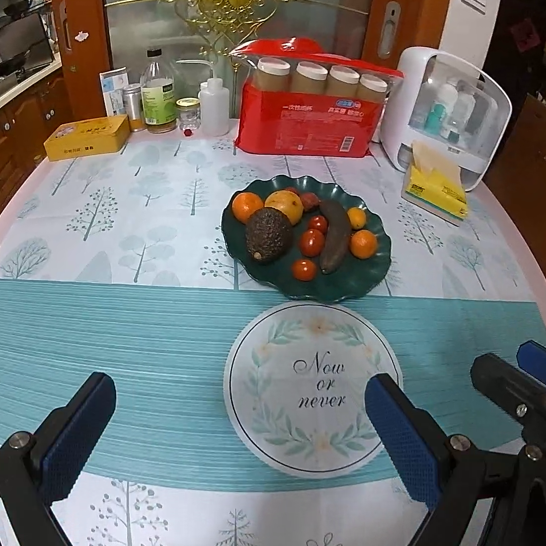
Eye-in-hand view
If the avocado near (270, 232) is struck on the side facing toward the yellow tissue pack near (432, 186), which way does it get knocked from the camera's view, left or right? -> left
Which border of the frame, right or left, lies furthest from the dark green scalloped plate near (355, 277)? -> left
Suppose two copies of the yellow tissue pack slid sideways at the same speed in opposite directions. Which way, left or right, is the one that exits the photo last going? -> left
